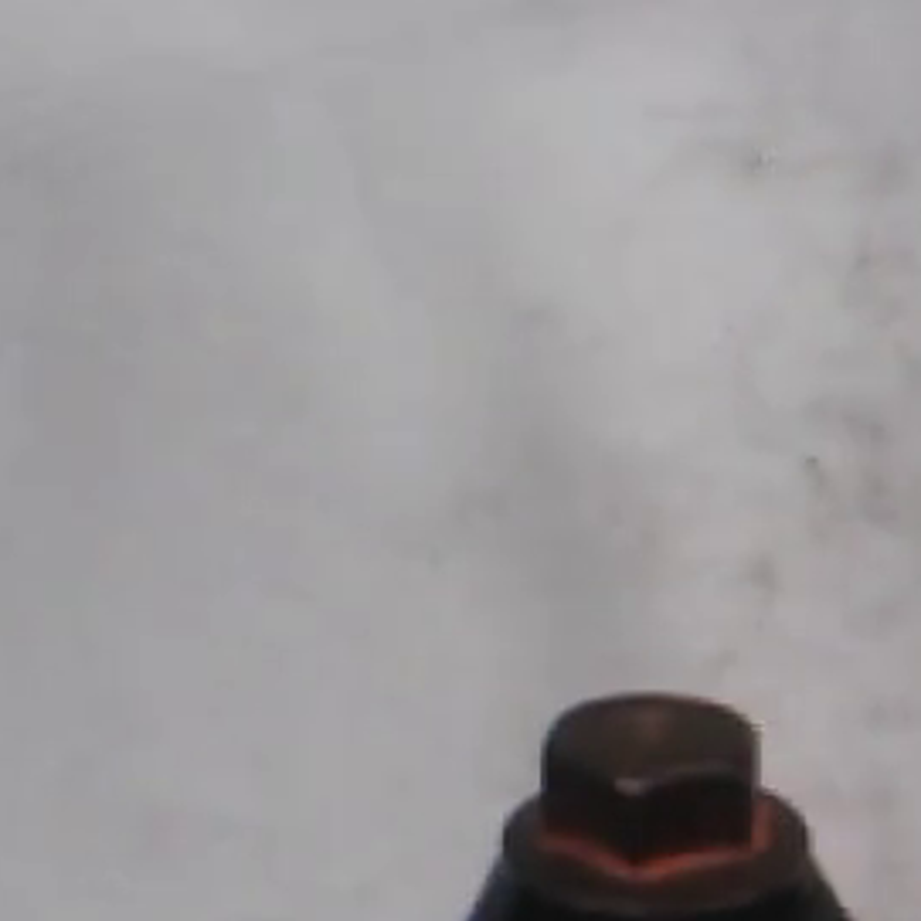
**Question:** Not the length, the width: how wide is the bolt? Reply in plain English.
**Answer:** The bolt has a width of 1.4 centimeters.

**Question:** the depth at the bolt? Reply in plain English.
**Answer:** The range from the camera to the bolt is 10.3 centimeters.

